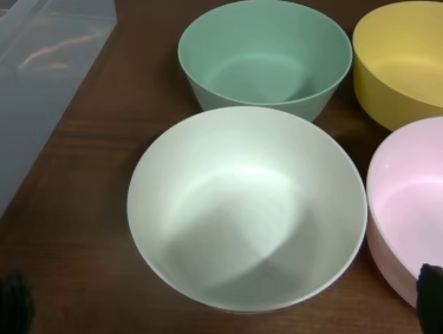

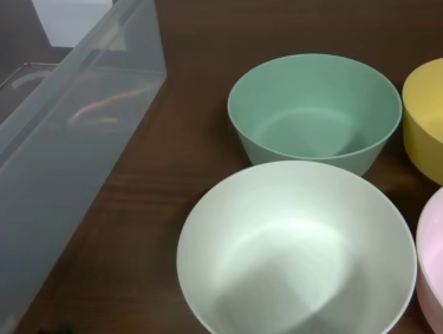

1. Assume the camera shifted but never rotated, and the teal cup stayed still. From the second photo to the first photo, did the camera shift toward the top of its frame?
no
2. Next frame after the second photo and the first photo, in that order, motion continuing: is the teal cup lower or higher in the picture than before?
higher
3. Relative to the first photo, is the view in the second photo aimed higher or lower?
higher
